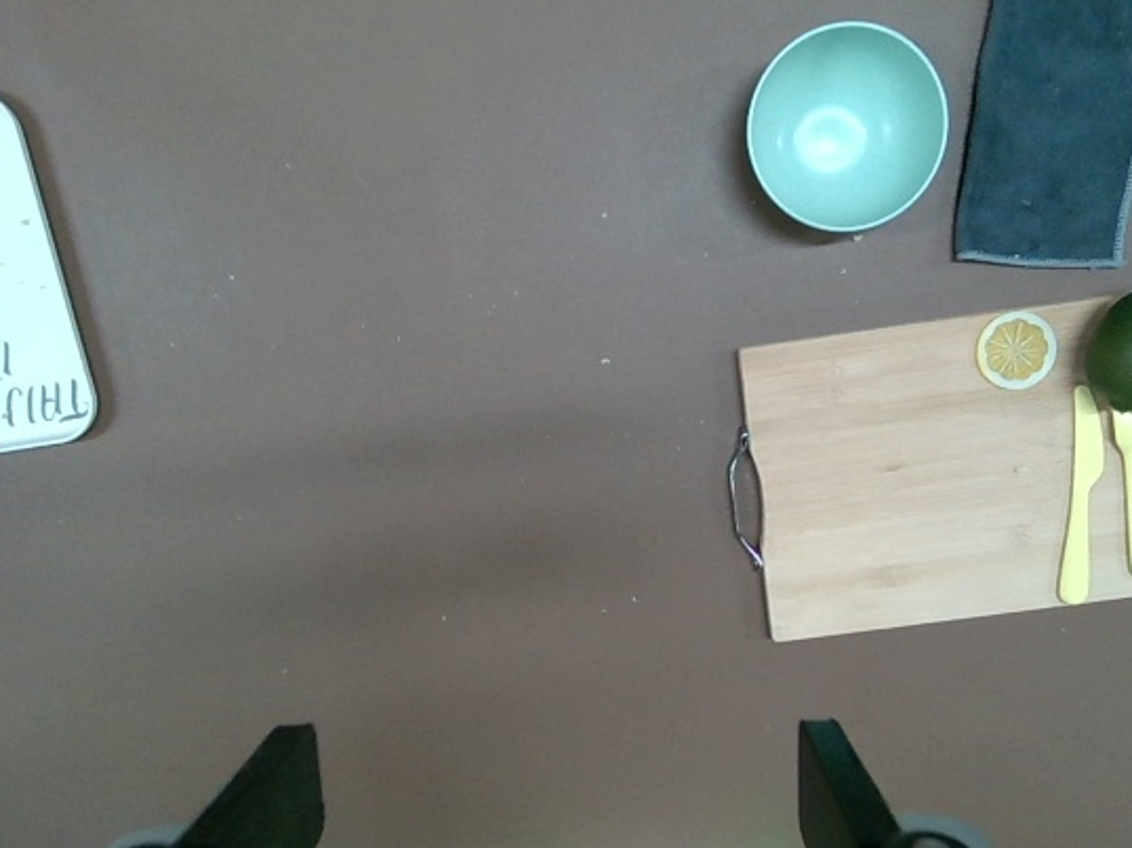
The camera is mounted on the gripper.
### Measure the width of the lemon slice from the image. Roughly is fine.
around 60 mm

